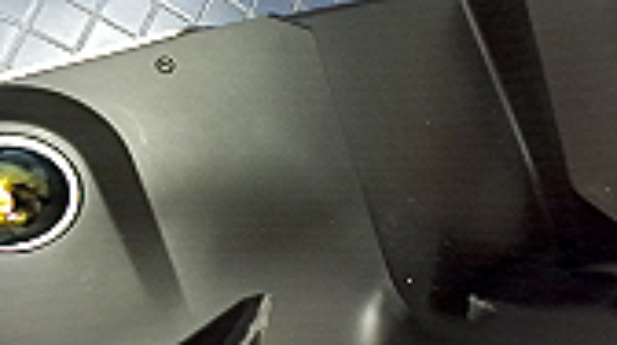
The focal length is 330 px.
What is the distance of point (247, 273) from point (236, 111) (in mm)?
95

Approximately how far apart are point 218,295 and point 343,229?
3.31 inches

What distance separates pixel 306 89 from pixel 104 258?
147 millimetres

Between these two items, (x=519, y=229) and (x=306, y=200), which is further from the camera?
(x=519, y=229)

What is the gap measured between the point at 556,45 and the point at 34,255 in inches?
15.25

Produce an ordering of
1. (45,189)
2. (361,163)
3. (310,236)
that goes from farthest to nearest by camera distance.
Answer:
(361,163), (310,236), (45,189)

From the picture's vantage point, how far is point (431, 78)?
27.7cm

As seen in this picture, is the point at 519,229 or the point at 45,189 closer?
the point at 45,189

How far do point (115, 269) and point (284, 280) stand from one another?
0.091m

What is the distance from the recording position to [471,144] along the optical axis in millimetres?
283

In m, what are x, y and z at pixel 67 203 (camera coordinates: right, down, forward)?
(-0.115, 0.011, 0.159)

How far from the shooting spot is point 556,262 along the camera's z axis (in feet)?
0.920

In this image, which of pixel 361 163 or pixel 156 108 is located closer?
pixel 156 108

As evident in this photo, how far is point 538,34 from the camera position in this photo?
0.269 metres

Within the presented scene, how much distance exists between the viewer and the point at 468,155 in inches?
11.11

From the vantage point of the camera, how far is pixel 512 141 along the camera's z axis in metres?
0.295

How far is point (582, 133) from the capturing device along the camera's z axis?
11.10 inches

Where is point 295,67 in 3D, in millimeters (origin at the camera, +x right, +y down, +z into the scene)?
(-5, -72, 207)

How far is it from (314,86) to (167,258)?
0.134 m

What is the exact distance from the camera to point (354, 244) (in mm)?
211

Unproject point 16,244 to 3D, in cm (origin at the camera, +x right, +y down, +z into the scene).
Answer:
(-13.2, 2.9, 15.0)

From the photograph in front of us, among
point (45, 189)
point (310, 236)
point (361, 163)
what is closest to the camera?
point (45, 189)

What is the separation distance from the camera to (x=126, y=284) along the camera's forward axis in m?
0.169
